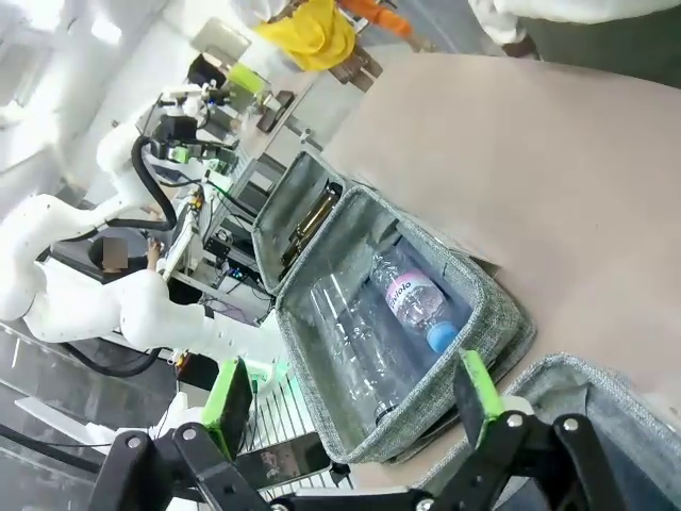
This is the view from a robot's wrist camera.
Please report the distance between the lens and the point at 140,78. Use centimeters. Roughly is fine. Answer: 386
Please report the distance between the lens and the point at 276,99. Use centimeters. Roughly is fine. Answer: 229
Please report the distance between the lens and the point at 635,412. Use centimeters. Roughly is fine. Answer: 17
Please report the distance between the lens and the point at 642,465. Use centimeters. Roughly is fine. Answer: 19
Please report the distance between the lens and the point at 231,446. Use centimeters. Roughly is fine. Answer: 11
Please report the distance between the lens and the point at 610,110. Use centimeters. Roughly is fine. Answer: 35
